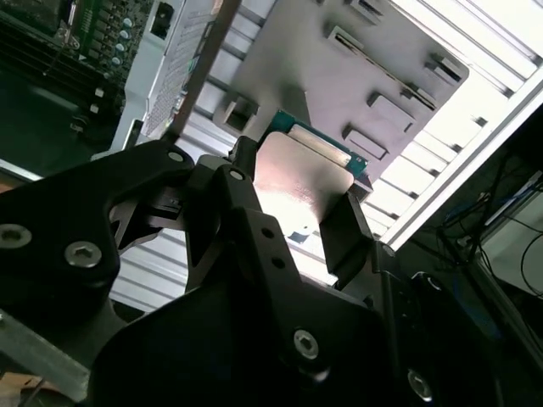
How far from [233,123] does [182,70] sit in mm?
85

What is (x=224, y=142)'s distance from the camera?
423 mm

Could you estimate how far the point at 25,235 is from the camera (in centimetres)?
6.0

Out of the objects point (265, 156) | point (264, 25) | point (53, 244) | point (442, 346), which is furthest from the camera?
point (264, 25)

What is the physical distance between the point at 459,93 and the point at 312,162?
1.085 feet

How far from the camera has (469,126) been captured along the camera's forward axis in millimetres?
404

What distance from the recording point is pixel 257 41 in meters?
0.357

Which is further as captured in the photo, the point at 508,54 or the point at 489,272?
the point at 489,272

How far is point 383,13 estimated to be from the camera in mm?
322

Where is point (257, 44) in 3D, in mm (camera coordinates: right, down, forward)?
(-13, -168, 358)

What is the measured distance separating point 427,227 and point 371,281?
147.1 cm

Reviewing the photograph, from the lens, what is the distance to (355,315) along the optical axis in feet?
0.273

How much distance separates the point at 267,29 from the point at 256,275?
33.9 cm

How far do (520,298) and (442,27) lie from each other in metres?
1.708

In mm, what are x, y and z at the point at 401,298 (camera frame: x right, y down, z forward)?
(35, 26, 90)

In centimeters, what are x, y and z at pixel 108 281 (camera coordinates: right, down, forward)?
(-3.0, 1.5, 6.2)

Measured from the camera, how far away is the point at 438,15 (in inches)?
13.52

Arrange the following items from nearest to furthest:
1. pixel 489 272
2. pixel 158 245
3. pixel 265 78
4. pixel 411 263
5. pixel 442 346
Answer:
pixel 442 346 < pixel 265 78 < pixel 158 245 < pixel 489 272 < pixel 411 263

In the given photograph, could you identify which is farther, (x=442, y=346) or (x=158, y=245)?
(x=158, y=245)

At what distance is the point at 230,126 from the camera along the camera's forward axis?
1.204ft

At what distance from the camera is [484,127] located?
15.90 inches

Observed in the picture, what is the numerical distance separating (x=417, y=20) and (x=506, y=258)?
1.426 meters

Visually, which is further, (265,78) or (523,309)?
(523,309)
